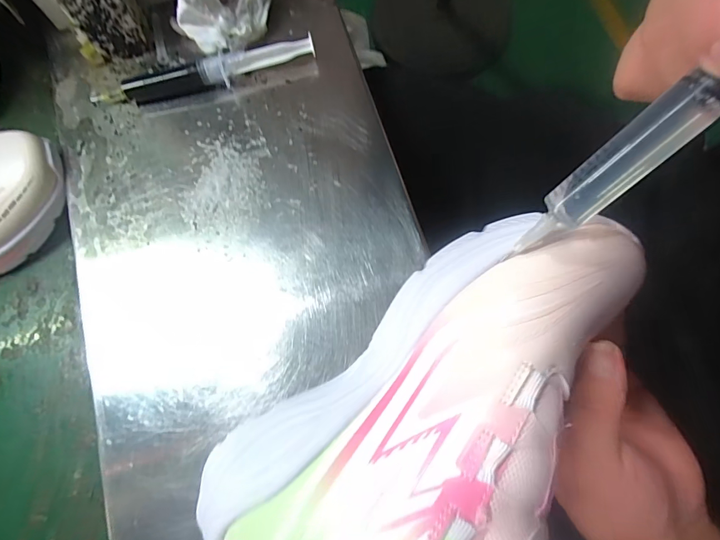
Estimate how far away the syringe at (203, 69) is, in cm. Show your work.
Edges: (90, 102), (314, 48)
Actual size ~ 17.4 cm
Size in the image = sqrt((314 - 90)**2 + (102 - 48)**2) = 230 px
Focal length ~ 400 px
Distance = focal length * actual size / size in the image = 400 * 17.4 / 230 = 30.3 cm
